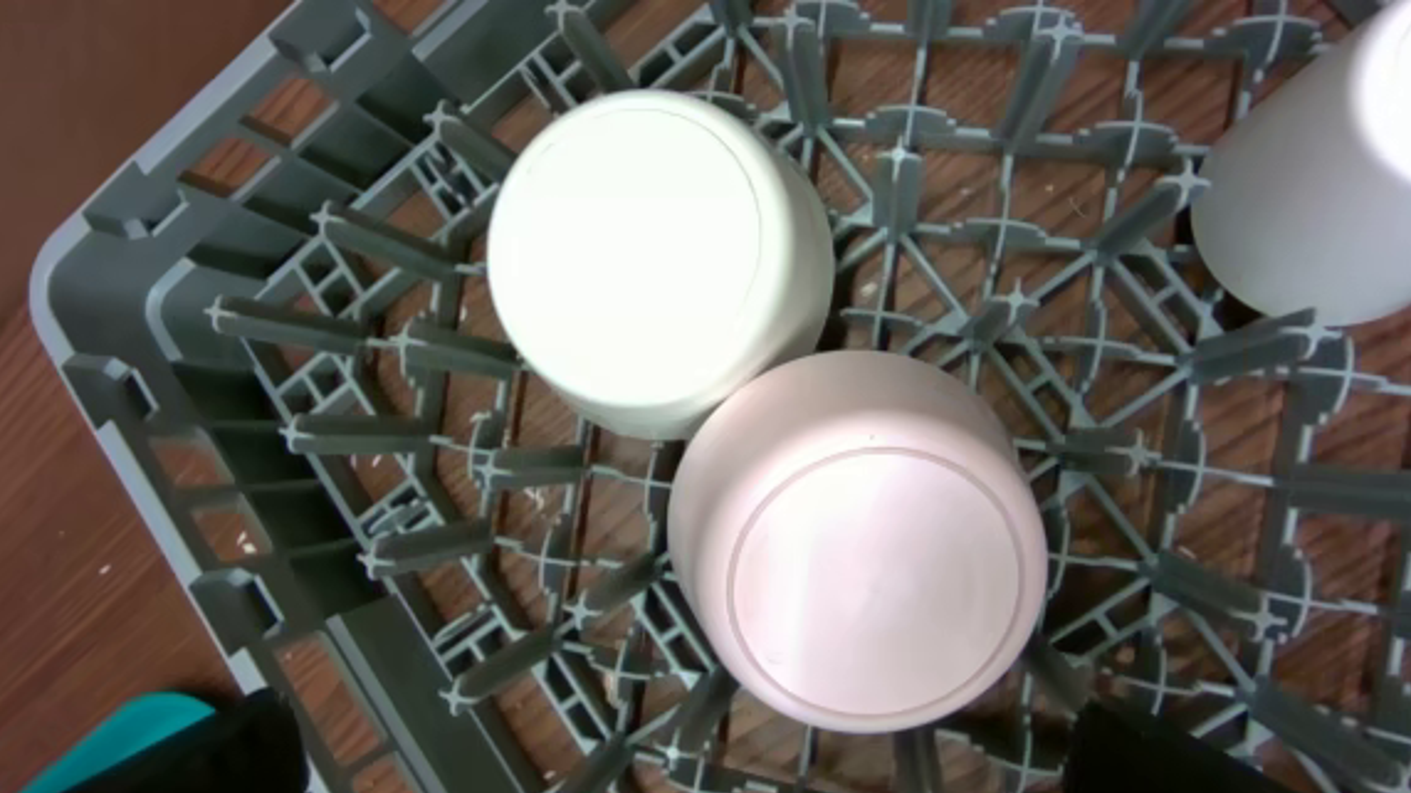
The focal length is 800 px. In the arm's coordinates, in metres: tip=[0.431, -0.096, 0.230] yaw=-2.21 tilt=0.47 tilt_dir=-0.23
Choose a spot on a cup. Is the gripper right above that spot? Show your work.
Cup: pixel (856, 539)
Going straight down, the gripper lands at: (778, 569)
Gap right in the image ~ 0.021 m
Gap up in the image ~ 0.008 m
Image right, in the arm's axes = (cos(yaw), sin(yaw)) = (cos(-2.21), sin(-2.21)) = (-0.597, -0.803)
Image up, in the arm's axes = (-sin(yaw), cos(yaw)) = (0.803, -0.597)
Move = gap right * image right + gap up * image up = 0.021 * (-0.597, -0.803) + 0.008 * (0.803, -0.597) = (-0.006, -0.022) m
Target = tip + move = (0.431, -0.096) + (-0.006, -0.022) = (0.425, -0.118) m
Distance to move = sqrt((-0.006)**2 + (-0.022)**2) = 0.023 m
Lined up (within 0.02 m)? 0.023 >= 0.02, so no
